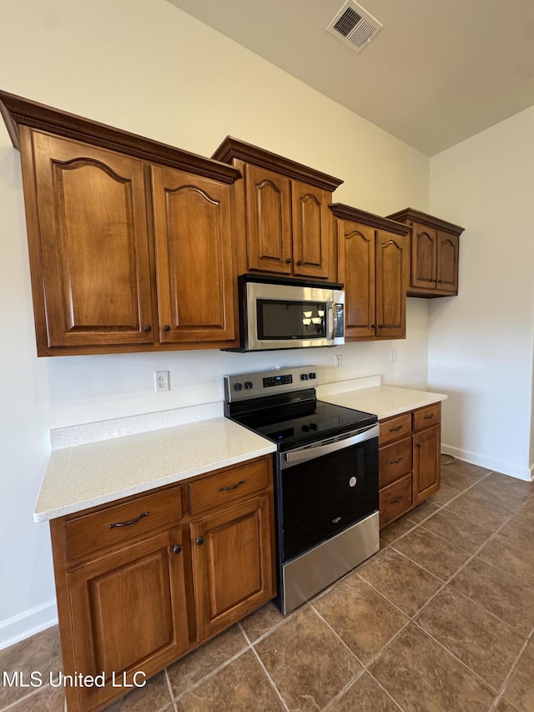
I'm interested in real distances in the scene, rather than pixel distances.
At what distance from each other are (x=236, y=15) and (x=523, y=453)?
4.08 m

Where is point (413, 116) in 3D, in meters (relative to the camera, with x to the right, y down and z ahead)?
(1.32, -2.16, 2.68)

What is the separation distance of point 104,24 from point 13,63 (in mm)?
528

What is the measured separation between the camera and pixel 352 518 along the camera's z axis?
70.2 inches

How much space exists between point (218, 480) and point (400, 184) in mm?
3276

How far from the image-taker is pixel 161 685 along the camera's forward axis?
4.11ft

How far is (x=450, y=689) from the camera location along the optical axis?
1.21 m

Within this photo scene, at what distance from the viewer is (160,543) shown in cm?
119

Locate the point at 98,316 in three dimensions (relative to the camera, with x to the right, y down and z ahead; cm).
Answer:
(-73, -17, 128)

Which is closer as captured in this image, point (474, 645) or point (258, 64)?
point (474, 645)

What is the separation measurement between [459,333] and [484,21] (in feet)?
7.86

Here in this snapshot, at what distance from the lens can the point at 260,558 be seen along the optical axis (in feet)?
4.83

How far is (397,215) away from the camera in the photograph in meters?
2.64

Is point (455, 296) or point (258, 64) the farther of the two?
point (455, 296)

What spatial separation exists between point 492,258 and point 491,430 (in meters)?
1.72

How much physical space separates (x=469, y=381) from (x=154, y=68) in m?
3.69

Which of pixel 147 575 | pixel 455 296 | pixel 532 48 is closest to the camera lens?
pixel 147 575

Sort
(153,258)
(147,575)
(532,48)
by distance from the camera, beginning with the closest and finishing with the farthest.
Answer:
(147,575) < (153,258) < (532,48)

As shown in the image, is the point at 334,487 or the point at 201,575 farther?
the point at 334,487

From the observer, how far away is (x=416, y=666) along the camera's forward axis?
1.29m

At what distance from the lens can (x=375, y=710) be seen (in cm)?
114

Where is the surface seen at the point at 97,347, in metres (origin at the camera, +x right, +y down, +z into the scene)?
(-0.74, -0.04, 1.29)

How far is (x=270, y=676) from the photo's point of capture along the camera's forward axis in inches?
50.0
